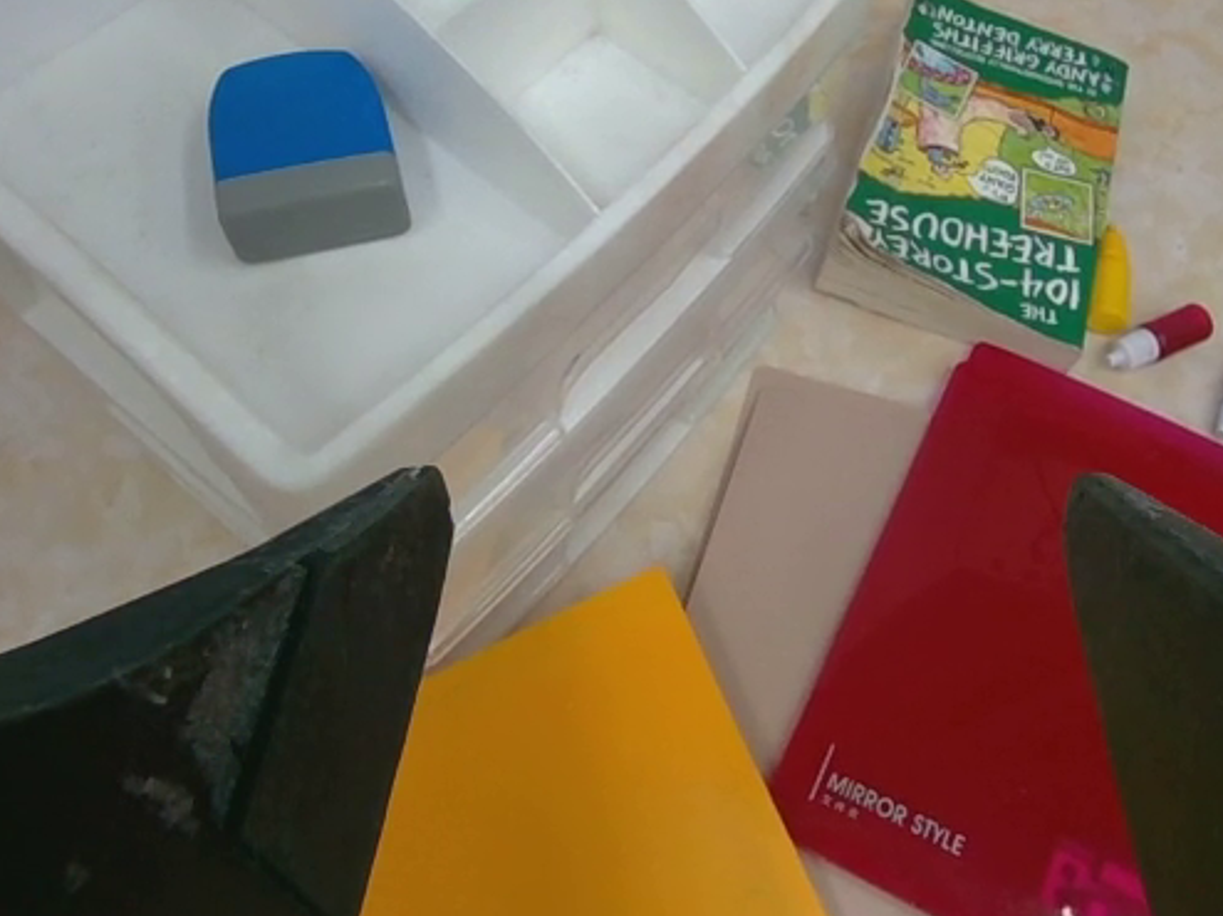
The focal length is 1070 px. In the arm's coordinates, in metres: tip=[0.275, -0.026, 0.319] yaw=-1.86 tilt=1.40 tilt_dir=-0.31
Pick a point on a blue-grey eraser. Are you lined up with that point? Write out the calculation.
Blue-grey eraser: at (305, 152)
Where the gripper would land if it went straight down: (673, 791)
Error right in the picture ≈ -0.103 m
Error up in the picture ≈ 0.119 m
Picture right, in the arm's axes = (cos(yaw), sin(yaw)) = (cos(-1.86), sin(-1.86)) = (-0.285, -0.958)
Picture up, in the arm's axes = (-sin(yaw), cos(yaw)) = (0.958, -0.285)
Move = error right · picture right + error up · picture up = -0.103 · (-0.285, -0.958) + 0.119 · (0.958, -0.285) = (0.143, 0.065) m
Goal = tip + move = (0.275, -0.026) + (0.143, 0.065) = (0.418, 0.039) m
Length of the move = √(0.143² + 0.065²) = 0.157 m
Lined up (within 0.02 m)? 0.157 ≥ 0.02, so no
